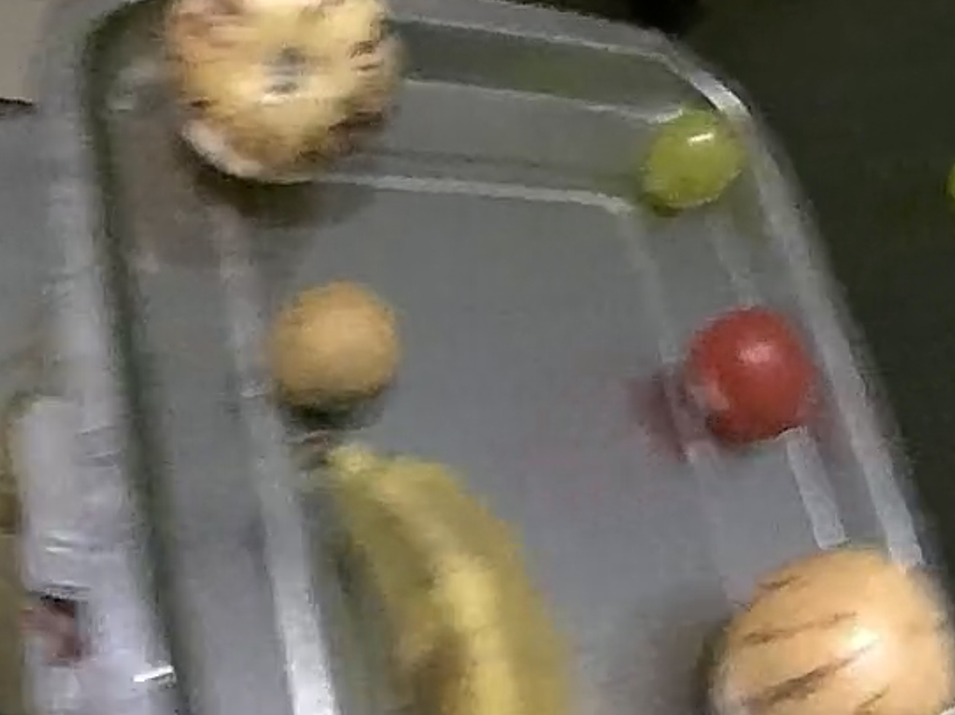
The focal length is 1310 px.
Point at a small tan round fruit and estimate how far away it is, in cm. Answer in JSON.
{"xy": [332, 344], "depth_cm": 25.7}
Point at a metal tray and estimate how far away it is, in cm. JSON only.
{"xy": [547, 305], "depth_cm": 31.8}
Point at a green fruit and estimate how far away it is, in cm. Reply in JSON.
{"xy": [693, 161], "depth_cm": 33.1}
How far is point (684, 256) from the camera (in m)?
0.344
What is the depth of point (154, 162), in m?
0.291
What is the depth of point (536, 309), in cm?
31.6
